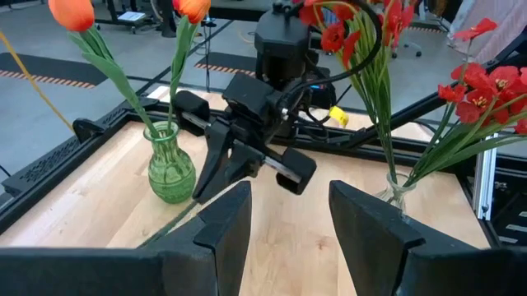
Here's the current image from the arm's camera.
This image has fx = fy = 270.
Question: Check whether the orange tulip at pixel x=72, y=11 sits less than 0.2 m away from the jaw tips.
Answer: no

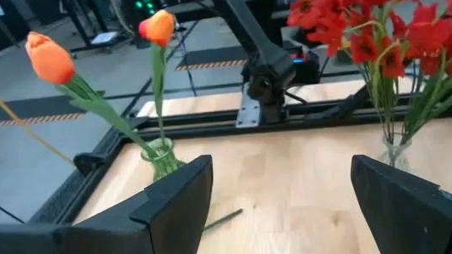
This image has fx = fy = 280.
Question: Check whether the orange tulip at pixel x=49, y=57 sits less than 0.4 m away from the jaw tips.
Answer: yes

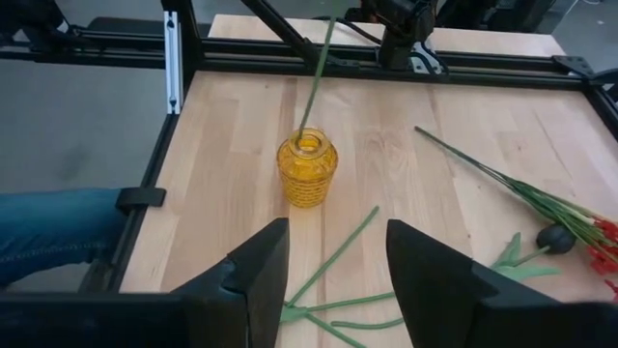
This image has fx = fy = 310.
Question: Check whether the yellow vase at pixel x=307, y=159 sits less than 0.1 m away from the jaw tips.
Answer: no

